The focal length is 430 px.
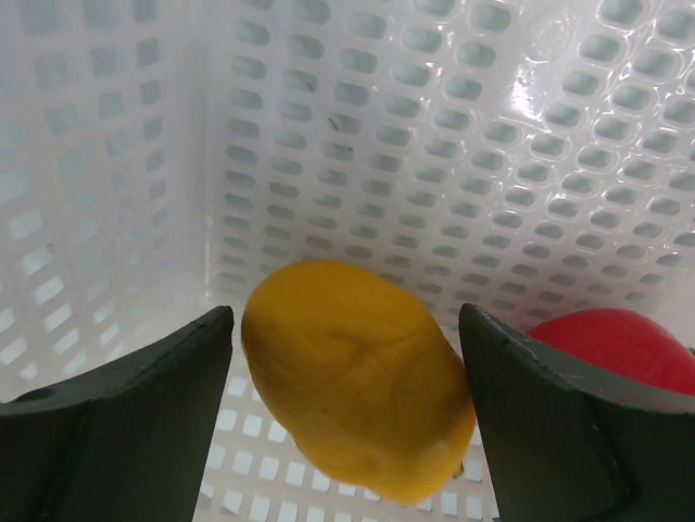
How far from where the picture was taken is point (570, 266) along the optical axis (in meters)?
0.16

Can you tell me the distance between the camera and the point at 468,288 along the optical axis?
17.2cm

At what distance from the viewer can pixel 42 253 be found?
4.08 inches

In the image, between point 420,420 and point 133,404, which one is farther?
point 420,420

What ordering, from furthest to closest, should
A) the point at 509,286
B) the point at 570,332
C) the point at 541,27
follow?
the point at 509,286 > the point at 570,332 > the point at 541,27

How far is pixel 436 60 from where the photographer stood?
120mm

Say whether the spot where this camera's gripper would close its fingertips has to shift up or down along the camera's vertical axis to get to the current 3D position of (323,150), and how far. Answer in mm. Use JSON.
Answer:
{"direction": "up", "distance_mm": 54}

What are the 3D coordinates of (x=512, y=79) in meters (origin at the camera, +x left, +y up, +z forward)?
(-0.047, 0.052, 0.122)

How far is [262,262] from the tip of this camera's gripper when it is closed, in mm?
44

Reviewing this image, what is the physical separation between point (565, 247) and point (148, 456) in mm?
146

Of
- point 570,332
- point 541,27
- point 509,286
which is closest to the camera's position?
point 541,27

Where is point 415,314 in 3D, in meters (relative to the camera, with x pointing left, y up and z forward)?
(-0.021, -0.018, 0.137)

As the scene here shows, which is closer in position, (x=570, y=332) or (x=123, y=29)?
(x=123, y=29)

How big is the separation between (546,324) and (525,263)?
0.02 meters

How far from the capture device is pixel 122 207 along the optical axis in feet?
0.41

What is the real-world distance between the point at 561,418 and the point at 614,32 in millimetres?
101

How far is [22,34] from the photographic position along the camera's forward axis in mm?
81

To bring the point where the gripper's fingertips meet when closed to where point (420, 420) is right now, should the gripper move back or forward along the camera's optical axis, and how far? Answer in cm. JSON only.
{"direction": "back", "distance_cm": 2.2}

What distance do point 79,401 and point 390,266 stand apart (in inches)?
4.68

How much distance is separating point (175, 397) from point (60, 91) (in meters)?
0.07

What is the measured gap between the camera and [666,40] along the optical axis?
0.369 feet

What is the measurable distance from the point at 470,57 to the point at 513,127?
0.03 metres

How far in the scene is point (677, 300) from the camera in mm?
162

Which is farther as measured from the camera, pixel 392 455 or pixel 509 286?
pixel 509 286

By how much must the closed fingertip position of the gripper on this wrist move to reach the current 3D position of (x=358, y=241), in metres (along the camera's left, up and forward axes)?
(-0.006, 0.024, 0.013)

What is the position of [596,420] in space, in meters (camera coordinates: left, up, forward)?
(-0.040, -0.026, 0.068)

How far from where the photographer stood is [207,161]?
142 mm
